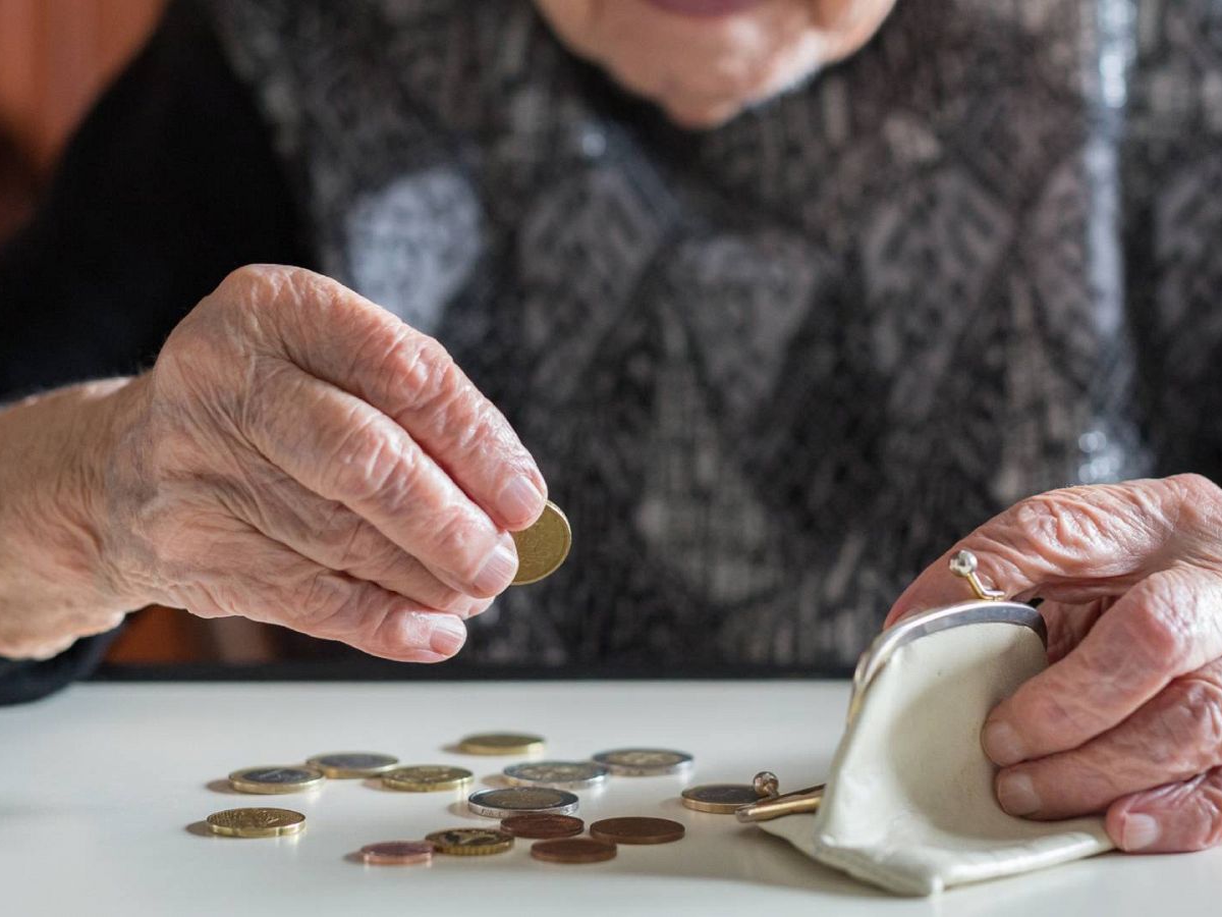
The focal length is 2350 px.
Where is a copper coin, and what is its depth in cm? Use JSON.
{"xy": [637, 830], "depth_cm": 51.9}
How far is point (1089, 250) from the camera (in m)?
0.887
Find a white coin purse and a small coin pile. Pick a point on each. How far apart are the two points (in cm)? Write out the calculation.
White coin purse: pixel (934, 761), depth: about 50.2 cm
Small coin pile: pixel (515, 802), depth: about 54.3 cm
Offset across the image: about 9.3 cm
Depth offset = 54.3 - 50.2 = 4.1 cm
Distance = sqrt(offset across the image^2 + depth offset^2) = sqrt(9.3^2 + 4.1^2) = 10.2 cm
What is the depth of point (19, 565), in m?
0.632
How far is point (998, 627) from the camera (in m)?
0.509
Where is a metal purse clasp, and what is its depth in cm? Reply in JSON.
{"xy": [888, 650], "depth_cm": 49.0}
